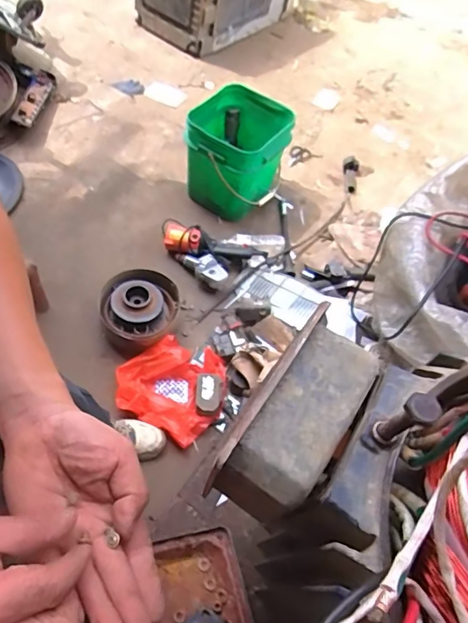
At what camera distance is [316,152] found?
7.567ft

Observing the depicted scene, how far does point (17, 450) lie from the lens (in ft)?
1.03

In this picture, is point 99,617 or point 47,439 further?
point 47,439

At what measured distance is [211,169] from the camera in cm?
163.6

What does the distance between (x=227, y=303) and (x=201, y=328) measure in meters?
0.14

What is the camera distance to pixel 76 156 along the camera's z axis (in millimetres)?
1868

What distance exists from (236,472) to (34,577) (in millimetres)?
124

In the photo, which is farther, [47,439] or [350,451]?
[47,439]

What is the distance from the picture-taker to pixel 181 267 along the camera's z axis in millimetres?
1653

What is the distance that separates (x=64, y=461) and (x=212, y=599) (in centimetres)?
21.5

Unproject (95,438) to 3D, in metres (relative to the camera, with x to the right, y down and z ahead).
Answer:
(-0.099, 0.090, 0.321)

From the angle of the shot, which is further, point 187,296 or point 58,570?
point 187,296

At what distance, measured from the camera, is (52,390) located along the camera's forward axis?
1.129 feet

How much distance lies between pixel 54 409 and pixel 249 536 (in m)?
0.25

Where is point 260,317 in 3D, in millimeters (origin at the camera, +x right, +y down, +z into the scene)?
(74, 20, 1523)

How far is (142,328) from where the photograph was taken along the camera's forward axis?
1417 millimetres

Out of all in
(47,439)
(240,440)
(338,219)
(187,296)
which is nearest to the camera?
(240,440)

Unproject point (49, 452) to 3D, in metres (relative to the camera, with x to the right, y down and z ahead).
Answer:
(-0.133, 0.101, 0.319)

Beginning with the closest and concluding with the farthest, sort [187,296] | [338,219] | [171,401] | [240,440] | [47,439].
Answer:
[240,440], [47,439], [171,401], [187,296], [338,219]

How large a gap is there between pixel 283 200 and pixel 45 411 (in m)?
1.63

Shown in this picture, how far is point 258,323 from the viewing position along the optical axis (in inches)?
59.27

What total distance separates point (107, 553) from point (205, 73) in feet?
8.85

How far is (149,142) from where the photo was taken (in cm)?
199.5
